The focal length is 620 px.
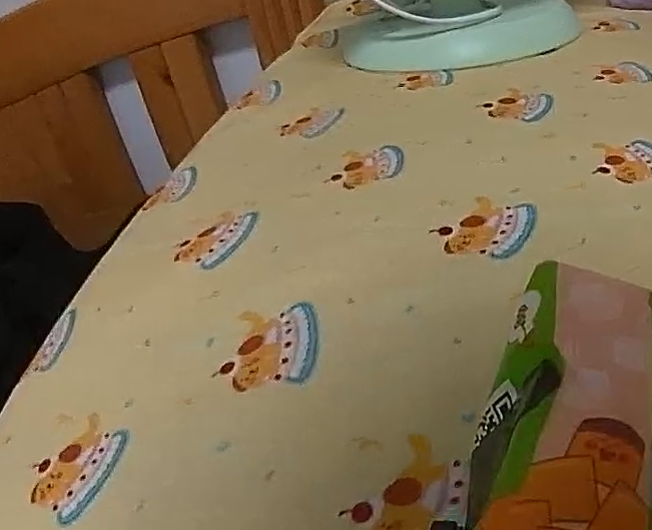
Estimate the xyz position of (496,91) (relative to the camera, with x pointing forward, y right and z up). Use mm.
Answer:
(324, 88, 98)

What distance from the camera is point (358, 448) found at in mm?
157

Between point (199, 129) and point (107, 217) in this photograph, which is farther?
point (107, 217)

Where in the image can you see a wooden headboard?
(58, 103)

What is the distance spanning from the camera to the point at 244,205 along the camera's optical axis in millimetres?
287

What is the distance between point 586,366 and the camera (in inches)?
3.24

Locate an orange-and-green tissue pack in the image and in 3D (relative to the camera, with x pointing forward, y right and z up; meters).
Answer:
[569,484], at (0.068, 0.029, -0.027)

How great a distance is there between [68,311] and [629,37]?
0.378m

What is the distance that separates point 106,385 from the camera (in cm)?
21.2

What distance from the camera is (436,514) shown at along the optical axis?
13.4cm

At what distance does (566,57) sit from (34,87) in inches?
25.84

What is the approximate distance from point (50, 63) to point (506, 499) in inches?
31.06

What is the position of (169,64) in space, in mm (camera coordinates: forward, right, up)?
(668, -188, 228)

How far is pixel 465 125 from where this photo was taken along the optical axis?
297mm

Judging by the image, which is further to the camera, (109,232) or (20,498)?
(109,232)

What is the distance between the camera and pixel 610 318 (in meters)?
0.089

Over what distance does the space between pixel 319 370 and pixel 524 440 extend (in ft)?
0.371

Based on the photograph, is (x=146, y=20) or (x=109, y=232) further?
(x=109, y=232)

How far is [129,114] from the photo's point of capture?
2.423ft
